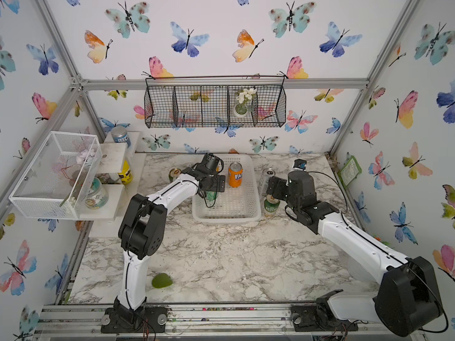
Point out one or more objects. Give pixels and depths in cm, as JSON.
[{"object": "green framed card", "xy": [352, 168], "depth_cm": 110.3}, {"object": "white stepped shelf unit", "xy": [131, 153], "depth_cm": 102.1}, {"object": "white flower vase", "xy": [245, 98], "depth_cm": 90.9}, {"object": "green lime fruit", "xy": [164, 279], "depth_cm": 82.1}]
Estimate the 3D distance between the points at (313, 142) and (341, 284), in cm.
67.2
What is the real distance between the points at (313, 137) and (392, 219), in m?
0.499
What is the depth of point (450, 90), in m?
0.643
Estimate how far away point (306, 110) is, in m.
1.081
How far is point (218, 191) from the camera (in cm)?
89.1
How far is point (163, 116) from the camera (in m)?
1.024
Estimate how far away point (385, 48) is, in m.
0.848
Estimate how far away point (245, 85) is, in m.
0.941
